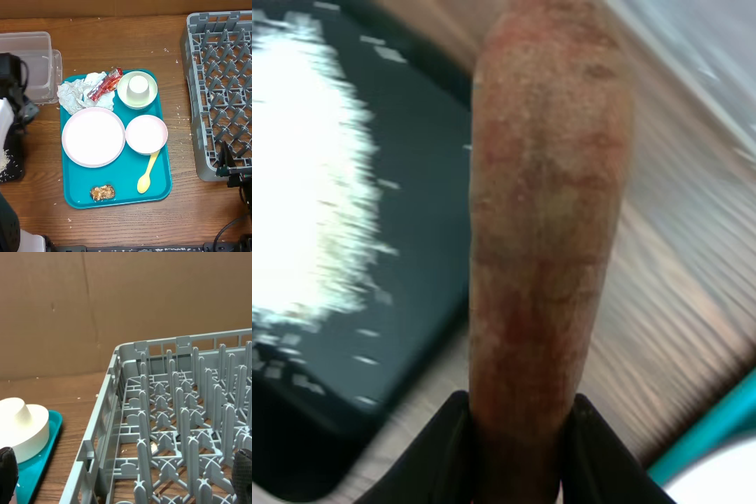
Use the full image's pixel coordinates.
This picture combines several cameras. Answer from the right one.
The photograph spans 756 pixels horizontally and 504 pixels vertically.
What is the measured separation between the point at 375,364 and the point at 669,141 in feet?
0.556

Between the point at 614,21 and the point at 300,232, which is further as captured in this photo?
the point at 300,232

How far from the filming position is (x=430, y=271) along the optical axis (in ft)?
0.689

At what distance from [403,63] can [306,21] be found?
4.7 centimetres

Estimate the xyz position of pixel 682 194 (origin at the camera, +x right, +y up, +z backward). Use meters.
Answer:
(0.079, 0.025, -0.197)

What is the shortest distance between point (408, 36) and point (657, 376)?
18.9 centimetres

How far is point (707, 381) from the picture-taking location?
20.8cm

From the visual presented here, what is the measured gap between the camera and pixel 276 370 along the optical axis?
0.738 feet

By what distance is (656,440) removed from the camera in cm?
21.4

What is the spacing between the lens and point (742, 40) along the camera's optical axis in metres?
0.186

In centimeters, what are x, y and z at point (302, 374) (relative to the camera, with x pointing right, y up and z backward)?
(-9.8, -6.0, -22.4)

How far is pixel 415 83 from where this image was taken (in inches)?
7.88

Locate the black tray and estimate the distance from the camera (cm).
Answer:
(420, 280), 21.1 cm

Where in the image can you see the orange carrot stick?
(539, 210)

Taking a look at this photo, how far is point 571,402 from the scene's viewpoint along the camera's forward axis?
8.0cm

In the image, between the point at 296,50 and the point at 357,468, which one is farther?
the point at 357,468

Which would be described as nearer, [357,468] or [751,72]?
[751,72]

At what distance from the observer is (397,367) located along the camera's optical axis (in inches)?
8.60

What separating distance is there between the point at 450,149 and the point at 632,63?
0.285 feet
